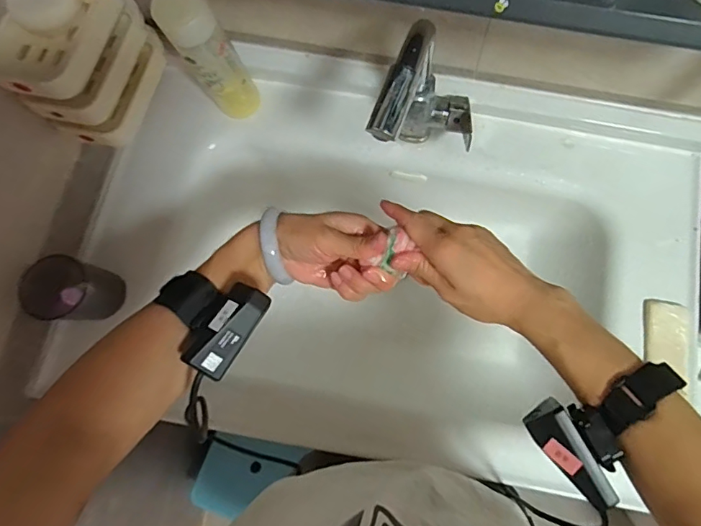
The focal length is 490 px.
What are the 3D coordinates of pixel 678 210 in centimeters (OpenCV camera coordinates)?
(44.7, -7.0, 60.9)

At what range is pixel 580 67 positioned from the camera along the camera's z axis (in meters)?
0.566

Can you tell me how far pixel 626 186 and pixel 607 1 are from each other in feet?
1.223

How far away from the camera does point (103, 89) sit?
1.760ft

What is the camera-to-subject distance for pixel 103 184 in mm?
686

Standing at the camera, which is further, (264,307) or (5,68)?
(5,68)

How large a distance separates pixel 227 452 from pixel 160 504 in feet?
0.466

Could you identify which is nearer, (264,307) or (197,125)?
(264,307)

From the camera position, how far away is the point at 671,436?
300mm

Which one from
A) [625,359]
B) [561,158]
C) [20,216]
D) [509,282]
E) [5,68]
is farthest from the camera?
[561,158]

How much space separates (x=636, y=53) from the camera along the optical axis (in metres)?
0.523

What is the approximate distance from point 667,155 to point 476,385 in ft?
1.369

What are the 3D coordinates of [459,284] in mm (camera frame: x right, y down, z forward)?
(89, 16, 385)

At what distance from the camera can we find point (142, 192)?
0.699 meters

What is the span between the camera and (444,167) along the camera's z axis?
673 millimetres

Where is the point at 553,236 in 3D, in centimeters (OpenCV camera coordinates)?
(30.7, -4.0, 70.0)

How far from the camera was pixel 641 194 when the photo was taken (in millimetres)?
624

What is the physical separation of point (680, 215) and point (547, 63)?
0.906 feet

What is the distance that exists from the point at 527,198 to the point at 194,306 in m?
0.472

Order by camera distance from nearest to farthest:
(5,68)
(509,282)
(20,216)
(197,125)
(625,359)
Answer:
(625,359) → (509,282) → (5,68) → (20,216) → (197,125)

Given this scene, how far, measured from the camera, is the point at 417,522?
46.0 centimetres

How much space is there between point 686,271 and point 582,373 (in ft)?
1.243

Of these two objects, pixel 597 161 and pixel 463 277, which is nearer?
pixel 463 277
